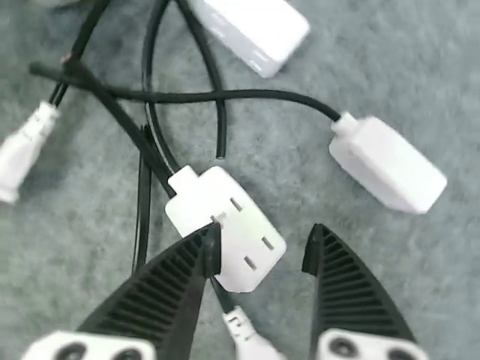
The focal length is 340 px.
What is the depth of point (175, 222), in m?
0.148
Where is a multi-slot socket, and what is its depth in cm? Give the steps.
Pixel: (232, 217)
Endpoints: (179, 172), (264, 276)
Apparent span = √((264 - 179)² + (276 - 172)²) = 134 px
Actual span ≈ 5.9 cm
Depth = focal length × actual span / apparent span = 340 × 5.9 / 134 = 15.0 cm
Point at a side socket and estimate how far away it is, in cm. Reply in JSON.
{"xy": [386, 162], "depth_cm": 16.1}
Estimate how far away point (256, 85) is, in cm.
17.6
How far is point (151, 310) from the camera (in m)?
0.086
